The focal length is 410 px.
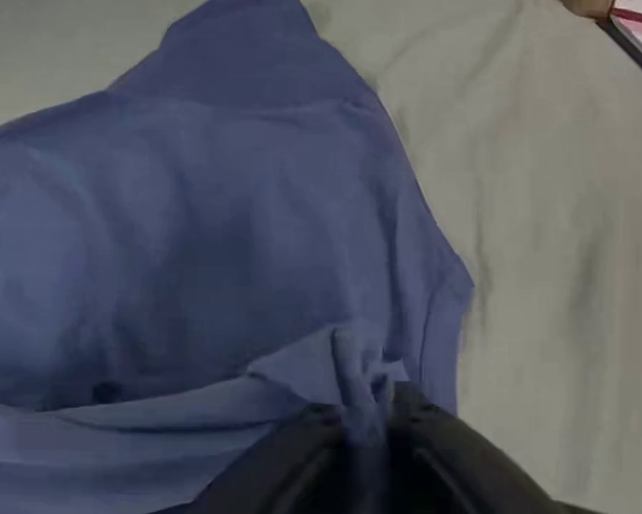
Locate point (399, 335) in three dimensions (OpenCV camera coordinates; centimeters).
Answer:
(3.8, 3.9, 19.3)

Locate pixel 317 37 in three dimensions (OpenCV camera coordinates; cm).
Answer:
(-0.6, -18.2, 30.6)

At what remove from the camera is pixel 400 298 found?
0.201 meters

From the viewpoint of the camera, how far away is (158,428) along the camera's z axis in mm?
165

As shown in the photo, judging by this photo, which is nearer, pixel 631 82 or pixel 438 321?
pixel 438 321

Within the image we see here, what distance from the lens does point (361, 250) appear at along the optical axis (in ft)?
0.695

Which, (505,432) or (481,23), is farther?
(481,23)

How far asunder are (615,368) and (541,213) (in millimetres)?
105

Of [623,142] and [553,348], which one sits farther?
[623,142]

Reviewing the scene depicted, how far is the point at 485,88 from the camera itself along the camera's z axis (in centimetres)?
28.3

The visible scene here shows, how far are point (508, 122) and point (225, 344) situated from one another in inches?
9.56

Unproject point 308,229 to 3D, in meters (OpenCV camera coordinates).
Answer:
(-0.007, -0.015, 0.220)

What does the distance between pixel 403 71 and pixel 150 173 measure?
0.676ft

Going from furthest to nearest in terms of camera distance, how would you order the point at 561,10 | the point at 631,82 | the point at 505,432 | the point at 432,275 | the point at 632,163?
the point at 561,10 > the point at 631,82 > the point at 632,163 > the point at 432,275 > the point at 505,432

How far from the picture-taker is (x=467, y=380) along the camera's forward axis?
0.615 ft

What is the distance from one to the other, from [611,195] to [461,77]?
150mm

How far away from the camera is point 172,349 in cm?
19.6

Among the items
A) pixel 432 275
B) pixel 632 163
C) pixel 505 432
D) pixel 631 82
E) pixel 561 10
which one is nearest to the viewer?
pixel 505 432

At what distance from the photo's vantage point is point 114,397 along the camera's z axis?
182mm

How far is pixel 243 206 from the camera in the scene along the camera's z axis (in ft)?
0.756

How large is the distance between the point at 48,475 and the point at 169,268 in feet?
0.433

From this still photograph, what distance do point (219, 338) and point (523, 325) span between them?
0.518ft

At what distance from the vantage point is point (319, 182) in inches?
9.25
